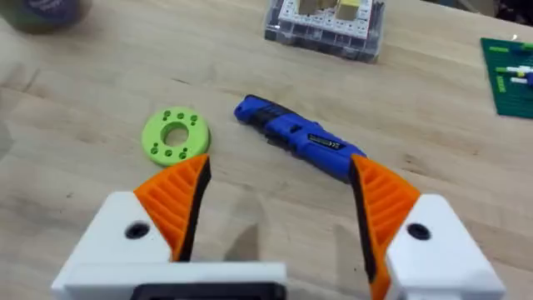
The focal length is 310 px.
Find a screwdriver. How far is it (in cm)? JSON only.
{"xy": [300, 137], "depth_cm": 41.2}
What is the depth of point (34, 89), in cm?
46.8
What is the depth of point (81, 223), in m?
0.432
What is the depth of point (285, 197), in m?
0.448
